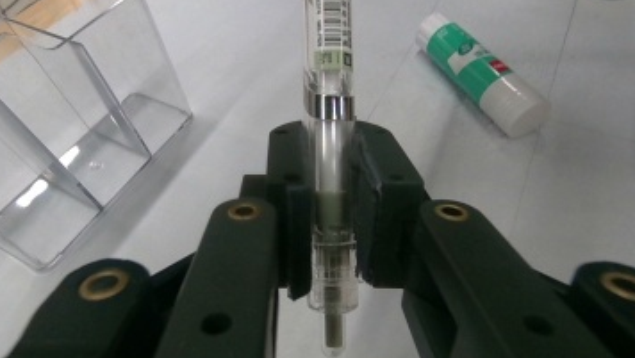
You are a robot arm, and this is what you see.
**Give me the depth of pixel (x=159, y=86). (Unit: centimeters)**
21.6cm.

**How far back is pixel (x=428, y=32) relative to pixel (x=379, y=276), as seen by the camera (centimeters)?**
16.4cm.

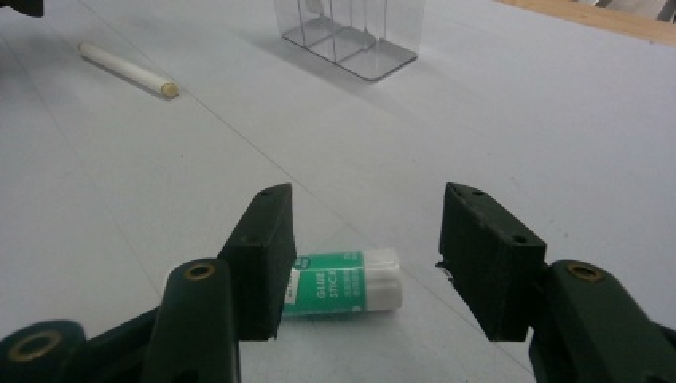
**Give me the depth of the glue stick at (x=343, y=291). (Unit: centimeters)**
13.6cm.

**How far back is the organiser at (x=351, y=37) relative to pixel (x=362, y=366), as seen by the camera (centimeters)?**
11.8cm.

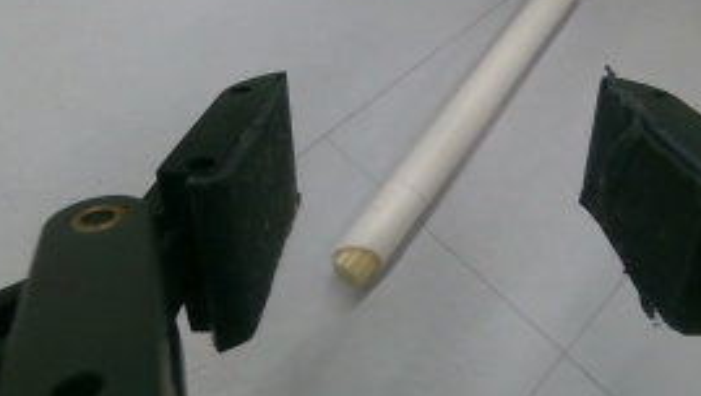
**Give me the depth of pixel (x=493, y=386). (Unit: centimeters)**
14.0cm.

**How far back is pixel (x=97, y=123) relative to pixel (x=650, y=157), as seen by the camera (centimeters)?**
9.3cm.

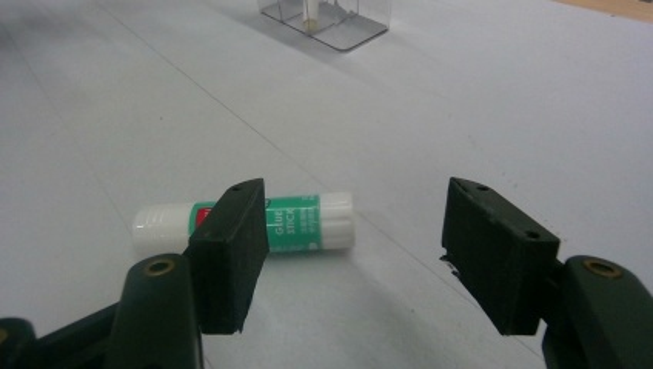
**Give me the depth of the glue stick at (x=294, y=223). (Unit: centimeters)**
14.2cm.

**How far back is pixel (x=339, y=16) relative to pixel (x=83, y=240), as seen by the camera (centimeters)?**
12.0cm.

